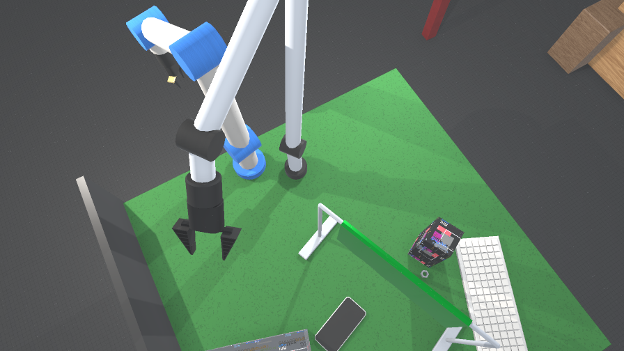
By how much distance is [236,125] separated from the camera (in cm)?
94.4

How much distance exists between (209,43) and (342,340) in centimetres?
80.5

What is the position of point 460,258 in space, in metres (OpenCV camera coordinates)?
(0.427, 0.239, 1.097)

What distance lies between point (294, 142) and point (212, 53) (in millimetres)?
355

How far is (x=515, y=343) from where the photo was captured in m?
1.011

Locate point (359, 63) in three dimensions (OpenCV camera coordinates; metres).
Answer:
(0.277, -0.652, 2.217)

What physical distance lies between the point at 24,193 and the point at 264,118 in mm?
1285

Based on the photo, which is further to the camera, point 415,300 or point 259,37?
point 415,300

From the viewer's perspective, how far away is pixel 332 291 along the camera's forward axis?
108.2 centimetres

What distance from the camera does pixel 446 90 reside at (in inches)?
84.35

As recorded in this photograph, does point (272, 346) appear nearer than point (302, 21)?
No

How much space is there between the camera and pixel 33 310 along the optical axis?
1.742 metres

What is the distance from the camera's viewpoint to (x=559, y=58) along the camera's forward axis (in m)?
2.171

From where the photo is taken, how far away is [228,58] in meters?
0.582

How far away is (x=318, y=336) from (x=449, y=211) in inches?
20.93

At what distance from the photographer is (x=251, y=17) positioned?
0.568 metres

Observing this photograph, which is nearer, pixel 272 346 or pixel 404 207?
pixel 272 346
